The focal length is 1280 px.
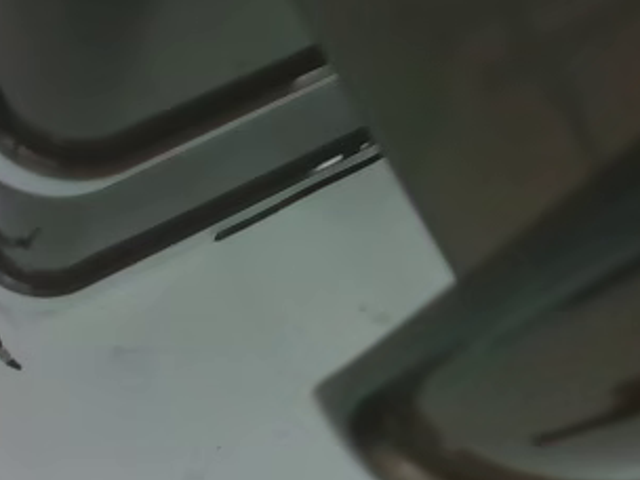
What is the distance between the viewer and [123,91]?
7.39 inches

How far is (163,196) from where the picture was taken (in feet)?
0.885

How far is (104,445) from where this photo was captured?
0.999 ft

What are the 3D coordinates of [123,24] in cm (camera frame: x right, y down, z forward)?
(-2.5, -2.7, 16.3)

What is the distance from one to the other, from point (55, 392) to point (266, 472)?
54mm

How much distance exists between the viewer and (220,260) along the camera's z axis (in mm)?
314

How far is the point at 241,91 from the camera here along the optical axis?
8.40 inches

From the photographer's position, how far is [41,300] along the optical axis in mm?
298

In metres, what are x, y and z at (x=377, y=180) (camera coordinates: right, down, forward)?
(0.014, -0.015, 0.323)

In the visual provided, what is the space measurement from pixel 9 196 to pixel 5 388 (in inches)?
3.17

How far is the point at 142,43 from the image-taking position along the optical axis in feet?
0.565

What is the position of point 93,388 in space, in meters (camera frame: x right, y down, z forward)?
(-0.054, 0.036, 0.306)

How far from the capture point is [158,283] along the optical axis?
0.311m

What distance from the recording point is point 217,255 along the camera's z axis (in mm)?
314

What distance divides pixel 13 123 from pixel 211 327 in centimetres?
12.4

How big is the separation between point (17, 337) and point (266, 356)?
0.060 meters

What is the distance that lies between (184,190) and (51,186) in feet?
0.214
